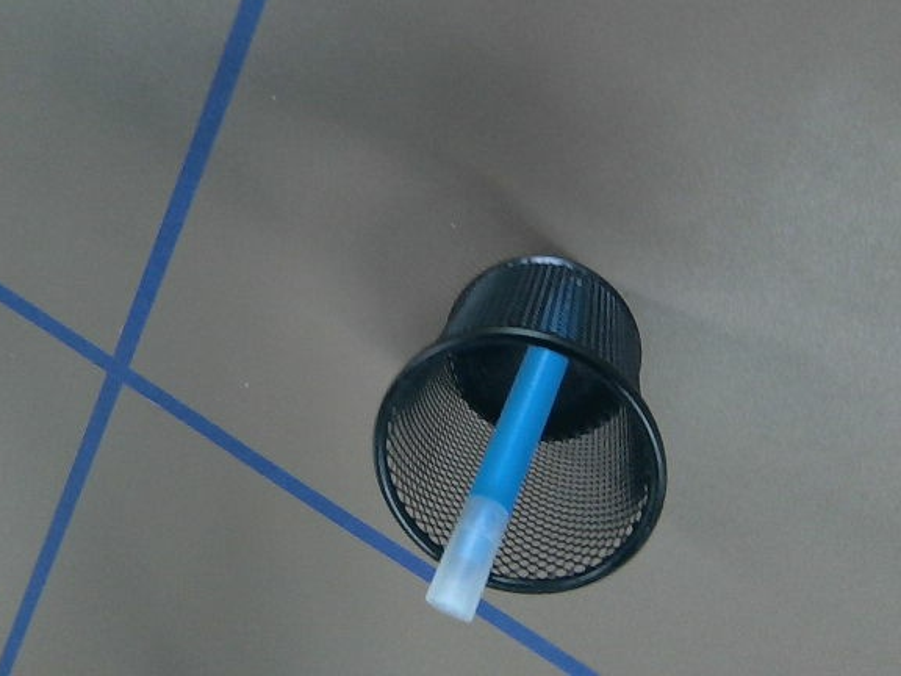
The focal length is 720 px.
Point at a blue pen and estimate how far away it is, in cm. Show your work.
Pixel: (516, 443)
Edge pixels: (478, 473), (520, 491)
Span in the image = sqrt((520 - 478)**2 + (491 - 473)**2) = 46 px
Real span ~ 1.6 cm
Depth = focal length * real span / span in the image = 720 * 1.6 / 46 = 25.0 cm
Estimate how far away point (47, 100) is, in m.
0.347
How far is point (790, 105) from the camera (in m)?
0.264
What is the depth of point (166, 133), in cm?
33.6
